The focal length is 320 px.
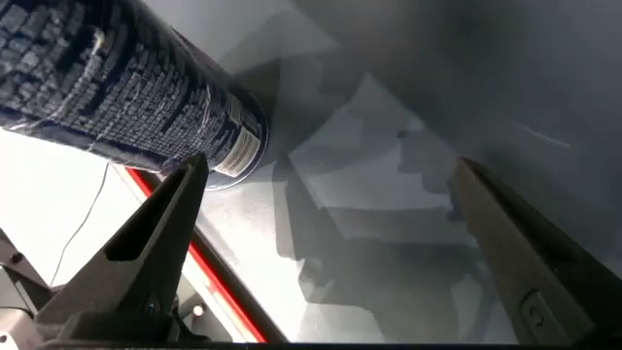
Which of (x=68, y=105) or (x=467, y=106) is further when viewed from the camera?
(x=467, y=106)

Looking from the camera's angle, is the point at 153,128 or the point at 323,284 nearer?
the point at 153,128

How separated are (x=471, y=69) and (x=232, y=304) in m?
0.21

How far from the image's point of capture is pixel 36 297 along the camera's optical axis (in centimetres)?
34.2

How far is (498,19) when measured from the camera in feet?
0.69

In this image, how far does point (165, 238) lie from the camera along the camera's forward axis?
8.9 centimetres

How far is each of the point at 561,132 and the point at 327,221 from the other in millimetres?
152

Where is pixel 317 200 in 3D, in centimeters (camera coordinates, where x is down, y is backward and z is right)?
(1.7, -19.9, 0.5)

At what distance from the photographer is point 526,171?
0.19m

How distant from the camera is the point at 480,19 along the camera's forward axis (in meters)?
0.21

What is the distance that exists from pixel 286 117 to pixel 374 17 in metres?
0.09

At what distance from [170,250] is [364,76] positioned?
165 millimetres

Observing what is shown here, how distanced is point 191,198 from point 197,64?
54mm

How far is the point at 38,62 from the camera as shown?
0.07m

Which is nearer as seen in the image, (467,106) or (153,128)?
(153,128)

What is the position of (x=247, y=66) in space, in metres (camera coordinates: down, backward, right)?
(-0.073, -0.219, -0.043)

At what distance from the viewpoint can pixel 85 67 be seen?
0.267 ft

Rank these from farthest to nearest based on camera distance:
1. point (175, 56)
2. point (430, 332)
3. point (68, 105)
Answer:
point (430, 332) > point (175, 56) > point (68, 105)

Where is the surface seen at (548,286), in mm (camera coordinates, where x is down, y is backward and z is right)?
(26, -72, 54)

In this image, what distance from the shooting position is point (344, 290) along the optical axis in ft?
0.62

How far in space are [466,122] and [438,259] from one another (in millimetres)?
86

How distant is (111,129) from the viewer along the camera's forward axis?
0.329 ft

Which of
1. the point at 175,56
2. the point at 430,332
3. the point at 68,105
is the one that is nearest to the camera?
the point at 68,105
